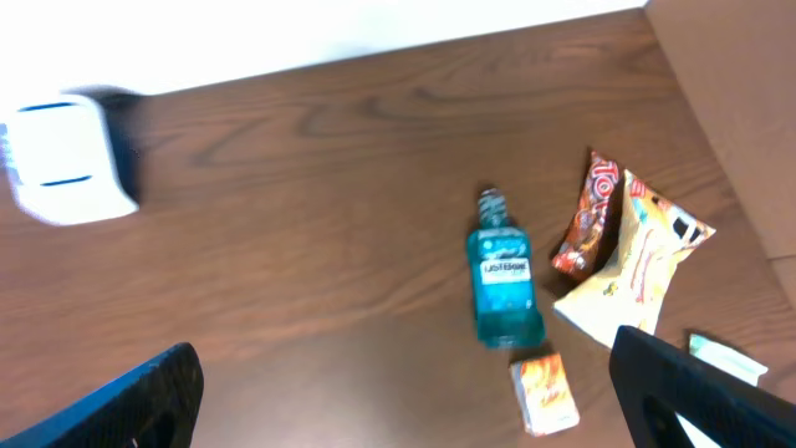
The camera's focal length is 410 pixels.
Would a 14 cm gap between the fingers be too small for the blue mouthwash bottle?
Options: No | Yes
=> No
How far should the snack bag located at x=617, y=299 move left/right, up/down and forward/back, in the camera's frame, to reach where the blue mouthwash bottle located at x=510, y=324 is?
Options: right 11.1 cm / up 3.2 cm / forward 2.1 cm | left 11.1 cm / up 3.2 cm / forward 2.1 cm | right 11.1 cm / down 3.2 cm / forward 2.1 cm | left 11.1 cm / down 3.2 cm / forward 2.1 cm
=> left 11.1 cm / down 3.2 cm / forward 2.1 cm
